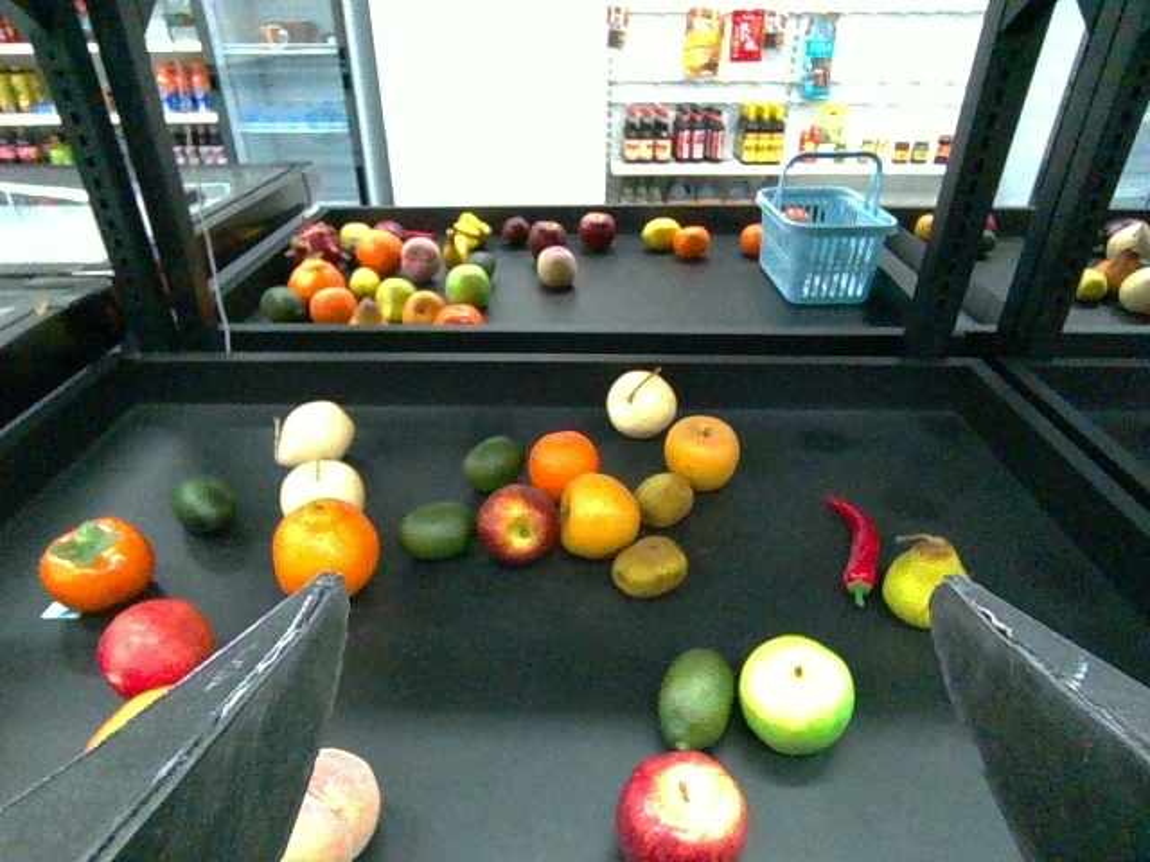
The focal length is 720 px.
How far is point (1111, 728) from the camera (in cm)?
7.0
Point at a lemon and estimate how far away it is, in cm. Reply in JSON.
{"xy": [920, 582], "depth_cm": 62.4}
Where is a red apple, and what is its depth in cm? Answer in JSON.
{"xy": [518, 521], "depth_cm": 68.9}
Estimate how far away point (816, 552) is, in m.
0.73
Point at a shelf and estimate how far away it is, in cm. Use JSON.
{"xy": [541, 703], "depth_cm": 57.9}
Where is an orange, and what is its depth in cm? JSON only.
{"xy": [561, 460], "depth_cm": 78.3}
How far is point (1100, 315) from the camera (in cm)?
129.4
